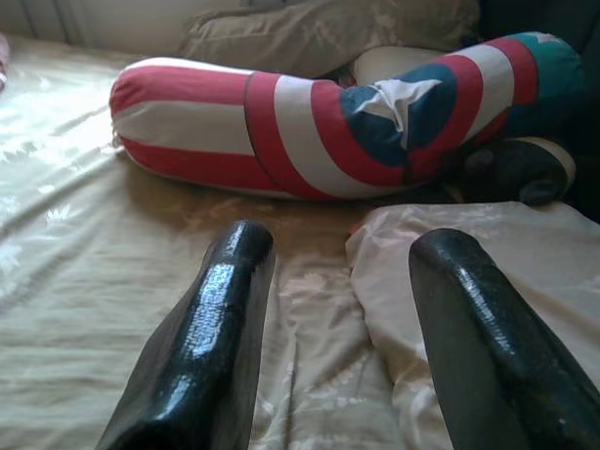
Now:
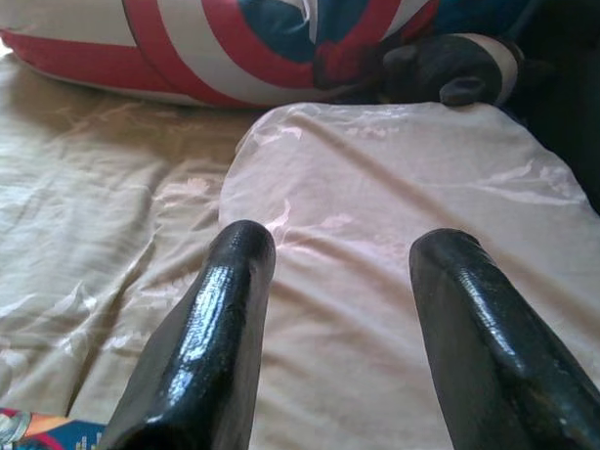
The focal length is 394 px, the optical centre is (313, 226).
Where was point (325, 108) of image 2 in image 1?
[426, 209]
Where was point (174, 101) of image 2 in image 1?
[273, 197]
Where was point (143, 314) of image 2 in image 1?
[318, 417]
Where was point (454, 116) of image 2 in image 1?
[541, 217]
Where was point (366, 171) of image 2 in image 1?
hidden
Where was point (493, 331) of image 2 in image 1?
on the gripper
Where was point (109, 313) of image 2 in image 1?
[288, 417]
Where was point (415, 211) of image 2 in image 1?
[549, 317]
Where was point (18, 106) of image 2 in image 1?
[138, 205]
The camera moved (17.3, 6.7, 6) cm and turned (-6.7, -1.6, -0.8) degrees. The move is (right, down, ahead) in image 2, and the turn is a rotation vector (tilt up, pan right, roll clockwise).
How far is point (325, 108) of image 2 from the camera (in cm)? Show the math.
In image 1: (426, 209)
Lens distortion: small
With the camera's turn undone = (426, 209) rotated by (6.7, 1.6, 0.8) degrees = (440, 164)
Disparity in x = 440 − 325 = 115 px
Pixels from centre = 440 − 313 = 127 px
Depth = (focal length × move right − pixels from centre × move ahead) / disparity = (394 × 17.3 − 127 × 6) / 115 = (6816.2 − 762) / 115 = 6054.2 / 115 = 52.6 cm
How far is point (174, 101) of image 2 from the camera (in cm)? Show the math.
In image 1: (273, 197)
Lens distortion: small
With the camera's turn undone = (273, 197) rotated by (6.7, 1.6, 0.8) degrees = (284, 150)
Disparity in x = 284 − 174 = 110 px
Pixels from centre = 284 − 313 = -29 px
Depth = (focal length × move right − pixels from centre × move ahead) / disparity = (394 × 17.3 − (-29) × 6) / 110 = (6816.2 − (-174)) / 110 = 6990.2 / 110 = 63.5 cm
